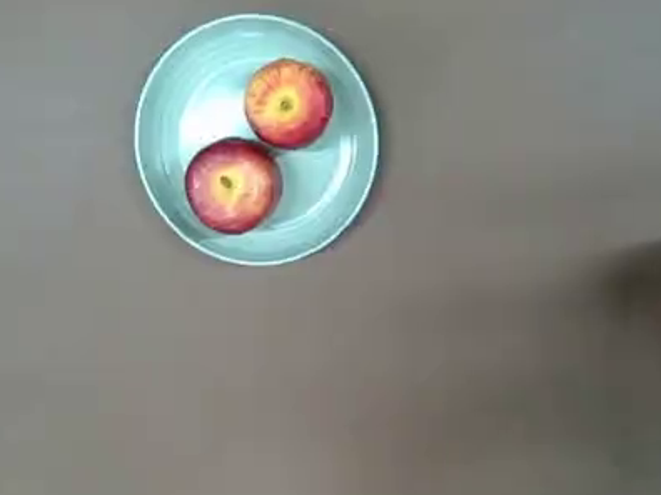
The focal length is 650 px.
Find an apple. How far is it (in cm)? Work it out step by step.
Position in the image: (289, 105)
Edge pixels: (246, 90), (330, 118)
Size in pixels = √((330 − 246)² + (118 − 90)²) = 89 px
Real size ≈ 6.6 cm
Depth = focal length × real size / size in pixels = 650 × 6.6 / 89 = 48.2 cm
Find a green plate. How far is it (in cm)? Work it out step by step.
Position in the image: (192, 94)
Edge pixels: (257, 15), (257, 264)
Size in pixels = 264 − 15 = 249 px
Real size ≈ 19.9 cm
Depth = focal length × real size / size in pixels = 650 × 19.9 / 249 = 51.9 cm
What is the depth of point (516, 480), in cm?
63.5
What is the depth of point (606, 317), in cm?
59.3
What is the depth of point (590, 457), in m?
0.629
